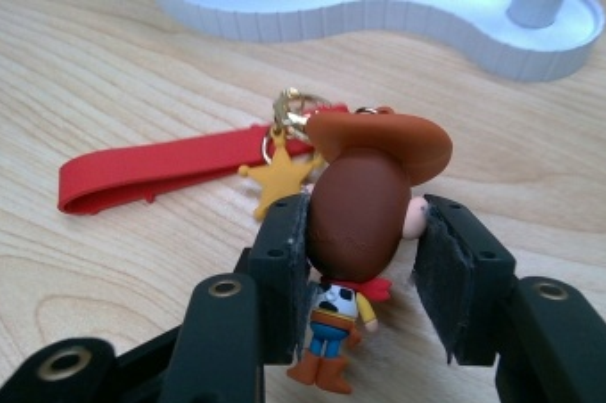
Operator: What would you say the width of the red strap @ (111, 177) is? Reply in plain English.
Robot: It's about 17 millimeters across.
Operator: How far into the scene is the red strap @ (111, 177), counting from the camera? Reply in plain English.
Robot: Somewhere near 131 millimeters.
